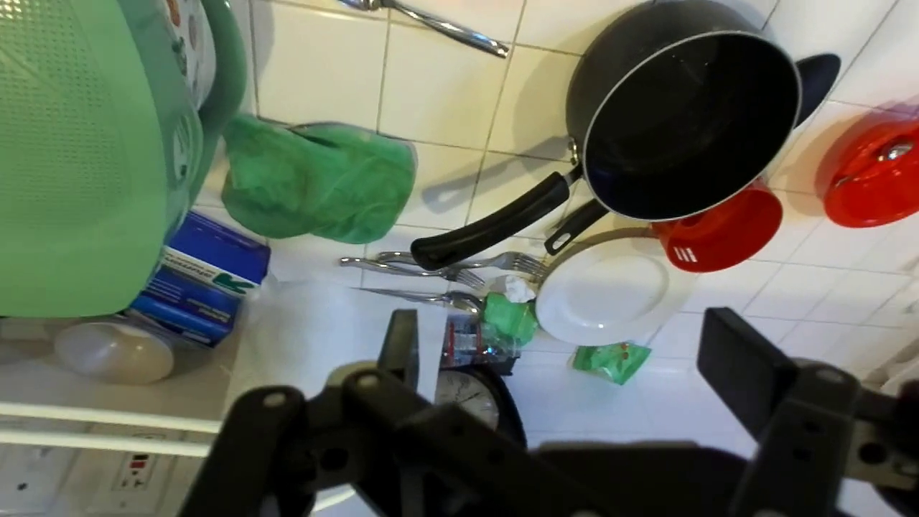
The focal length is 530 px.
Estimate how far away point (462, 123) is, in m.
0.52
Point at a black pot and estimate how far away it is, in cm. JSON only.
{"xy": [688, 122], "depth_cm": 53.0}
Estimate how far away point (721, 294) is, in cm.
73.5
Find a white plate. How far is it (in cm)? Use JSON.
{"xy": [607, 290], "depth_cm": 68.9}
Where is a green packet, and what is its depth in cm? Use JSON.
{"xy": [611, 360], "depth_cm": 76.4}
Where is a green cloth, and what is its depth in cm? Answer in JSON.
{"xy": [322, 182], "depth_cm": 53.9}
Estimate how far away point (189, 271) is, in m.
0.57
